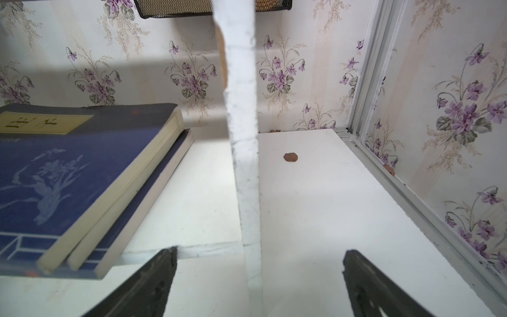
the brown crumb @ 291,156 horizontal offset from tool tip:
right by 75 millimeters
the brown crumb @ 291,156 offset from fingertips along pointing direction:
279 millimeters
